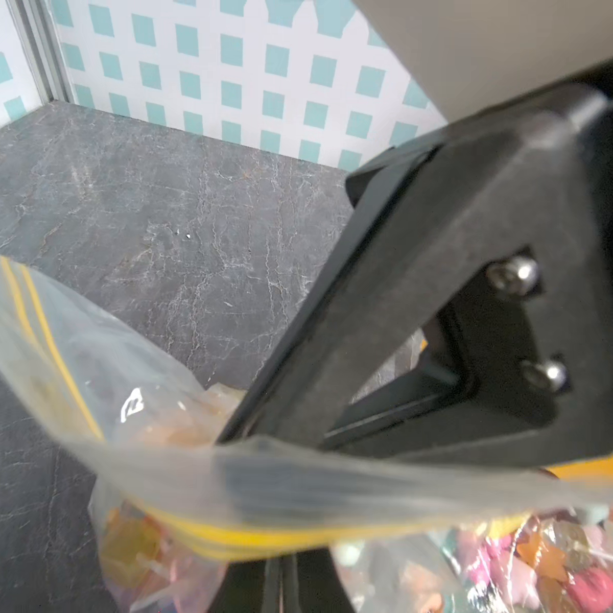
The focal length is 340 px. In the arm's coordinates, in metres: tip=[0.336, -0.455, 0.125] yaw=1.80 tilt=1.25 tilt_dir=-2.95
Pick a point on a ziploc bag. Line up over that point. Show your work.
Ziploc bag: pixel (256, 499)
Where the gripper would land: (256, 567)
Error right in the image ≈ -0.008 m
Error up in the image ≈ -0.009 m, ignoring height (the point only appears above the landing spot because of the viewpoint)
Image right, in the arm's axes = (cos(yaw), sin(yaw)) = (cos(1.80), sin(1.80)) = (-0.227, 0.974)
Image up, in the arm's axes = (-sin(yaw), cos(yaw)) = (-0.974, -0.227)
Move = error right × image right + error up × image up = -0.008 × (-0.227, 0.974) + (-0.009) × (-0.974, -0.227) = (0.011, -0.006) m
Goal = tip + move = (0.336, -0.455) + (0.011, -0.006) = (0.347, -0.461) m
Distance to move = √(0.011² + (-0.006)²) = 0.013 m
Lined up already (within 0.02 m)? 0.013 < 0.02, so yes
